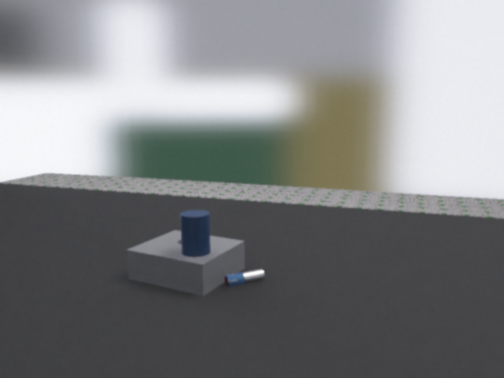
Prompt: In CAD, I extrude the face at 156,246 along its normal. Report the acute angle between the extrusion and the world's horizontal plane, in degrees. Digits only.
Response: 90

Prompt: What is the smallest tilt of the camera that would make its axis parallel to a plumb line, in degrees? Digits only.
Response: 79

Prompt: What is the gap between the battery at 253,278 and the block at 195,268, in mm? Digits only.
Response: 5

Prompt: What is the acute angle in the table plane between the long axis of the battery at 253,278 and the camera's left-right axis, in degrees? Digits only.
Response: 26

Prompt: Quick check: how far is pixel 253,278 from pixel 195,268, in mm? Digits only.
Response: 80

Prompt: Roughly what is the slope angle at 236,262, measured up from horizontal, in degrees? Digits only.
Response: 90

